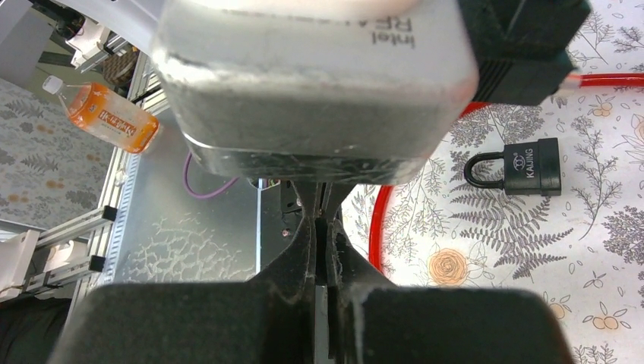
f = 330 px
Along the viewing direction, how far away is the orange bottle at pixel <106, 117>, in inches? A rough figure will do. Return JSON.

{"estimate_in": 25}

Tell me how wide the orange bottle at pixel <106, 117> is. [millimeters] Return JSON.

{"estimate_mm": 97}

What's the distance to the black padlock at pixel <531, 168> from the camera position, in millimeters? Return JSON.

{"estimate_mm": 319}

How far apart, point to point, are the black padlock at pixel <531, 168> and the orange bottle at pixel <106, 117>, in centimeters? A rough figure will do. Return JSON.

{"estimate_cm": 72}

